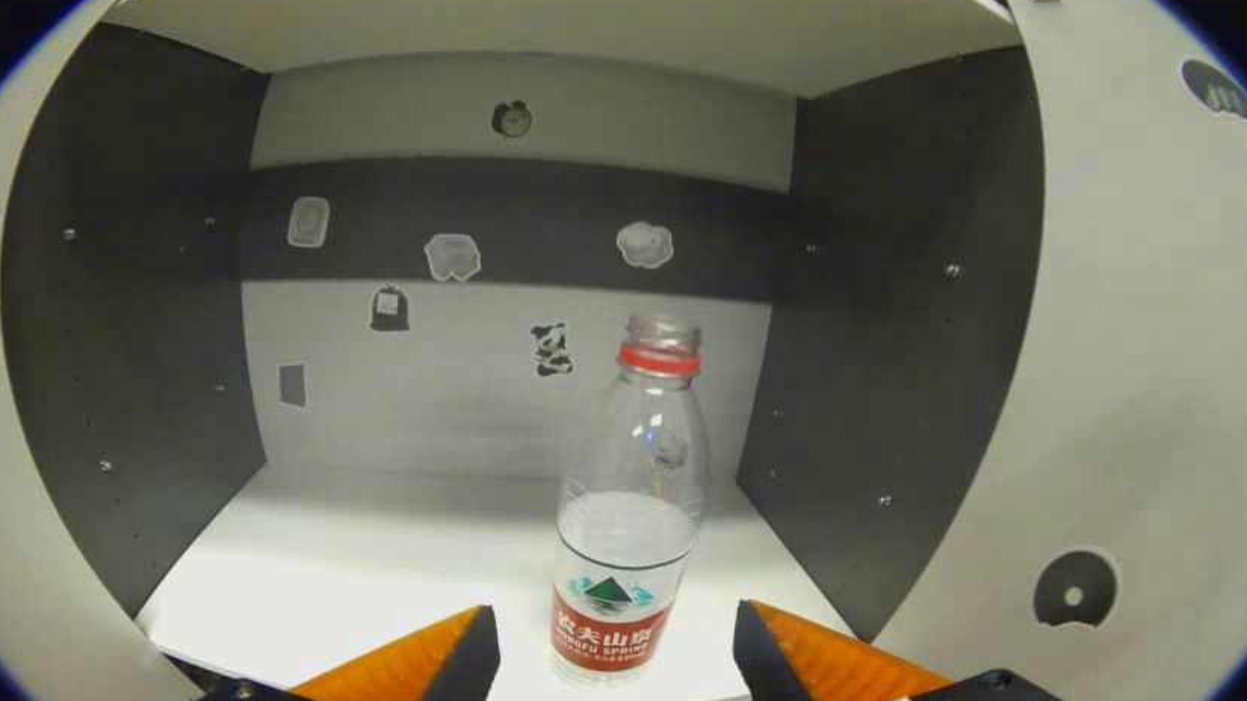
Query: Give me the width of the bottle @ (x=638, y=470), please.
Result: Approx. 2.3 inches
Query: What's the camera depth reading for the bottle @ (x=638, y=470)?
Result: Approx. 6.9 inches
